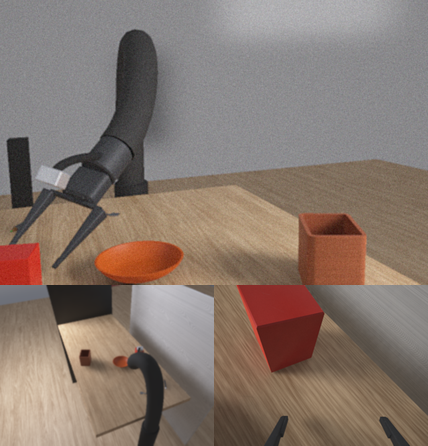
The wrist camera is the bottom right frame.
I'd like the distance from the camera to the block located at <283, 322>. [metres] The range from the camera to the block located at <283, 322> is 0.08 metres.
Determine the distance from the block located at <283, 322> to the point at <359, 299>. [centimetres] The 3D distance between the block located at <283, 322> and the point at <359, 299> comes to 41 centimetres.
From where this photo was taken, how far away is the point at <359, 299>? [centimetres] The distance from the camera to the point at <359, 299> is 41 centimetres.
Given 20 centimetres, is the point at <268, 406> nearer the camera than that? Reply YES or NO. YES
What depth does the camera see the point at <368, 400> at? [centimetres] In camera coordinates, the point at <368, 400> has a depth of 14 centimetres.
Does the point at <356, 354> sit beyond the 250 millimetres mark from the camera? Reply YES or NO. NO
